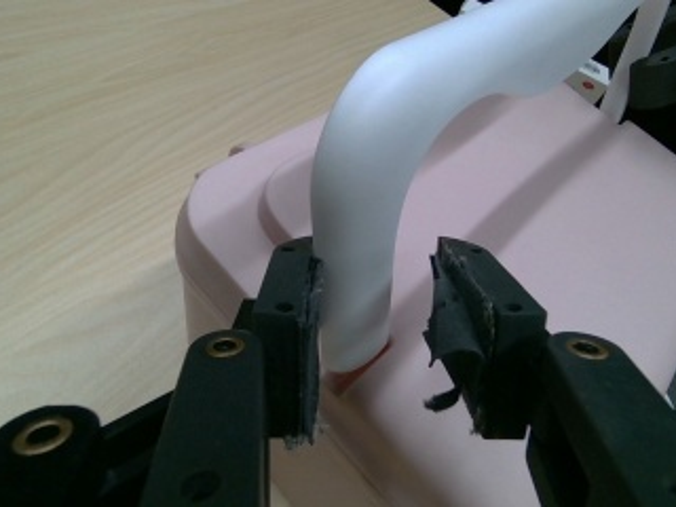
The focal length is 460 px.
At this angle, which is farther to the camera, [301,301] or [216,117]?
[216,117]

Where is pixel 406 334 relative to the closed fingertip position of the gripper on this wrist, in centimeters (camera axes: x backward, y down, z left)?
(-0.6, 1.5, -0.8)

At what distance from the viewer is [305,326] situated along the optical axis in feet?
0.253

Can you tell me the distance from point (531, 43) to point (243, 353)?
0.266 feet

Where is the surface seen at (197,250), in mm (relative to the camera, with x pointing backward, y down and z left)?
(-137, -1, 42)

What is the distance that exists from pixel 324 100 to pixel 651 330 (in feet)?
1.084

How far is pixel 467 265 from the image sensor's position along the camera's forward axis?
0.093 m

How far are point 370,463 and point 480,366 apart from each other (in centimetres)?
5.7

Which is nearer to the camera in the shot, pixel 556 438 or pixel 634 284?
pixel 556 438

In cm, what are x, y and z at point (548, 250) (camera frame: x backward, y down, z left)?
(-16.8, -0.1, -7.7)

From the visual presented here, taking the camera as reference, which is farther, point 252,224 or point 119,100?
point 119,100

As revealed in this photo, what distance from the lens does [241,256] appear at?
0.126 meters

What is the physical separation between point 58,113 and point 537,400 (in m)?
0.372

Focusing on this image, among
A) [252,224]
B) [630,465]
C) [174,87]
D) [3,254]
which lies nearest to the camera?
[630,465]

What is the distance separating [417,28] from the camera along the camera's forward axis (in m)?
0.536

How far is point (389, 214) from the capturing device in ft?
0.288

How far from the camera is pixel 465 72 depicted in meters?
0.084

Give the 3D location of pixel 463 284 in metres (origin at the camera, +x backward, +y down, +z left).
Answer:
(-0.090, 0.006, -0.025)

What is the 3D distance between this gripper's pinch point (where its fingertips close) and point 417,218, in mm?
54

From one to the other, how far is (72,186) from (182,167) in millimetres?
73

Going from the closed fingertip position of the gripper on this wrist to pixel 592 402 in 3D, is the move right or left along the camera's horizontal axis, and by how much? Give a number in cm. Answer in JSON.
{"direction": "right", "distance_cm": 2.3}

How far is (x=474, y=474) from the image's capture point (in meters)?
0.096

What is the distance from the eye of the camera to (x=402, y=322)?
0.122 meters

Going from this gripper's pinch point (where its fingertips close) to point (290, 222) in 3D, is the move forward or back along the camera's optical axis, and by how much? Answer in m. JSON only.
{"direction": "forward", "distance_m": 0.018}

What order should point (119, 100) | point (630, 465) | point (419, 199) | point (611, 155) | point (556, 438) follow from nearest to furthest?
1. point (630, 465)
2. point (556, 438)
3. point (419, 199)
4. point (611, 155)
5. point (119, 100)

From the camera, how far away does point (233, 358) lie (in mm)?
67
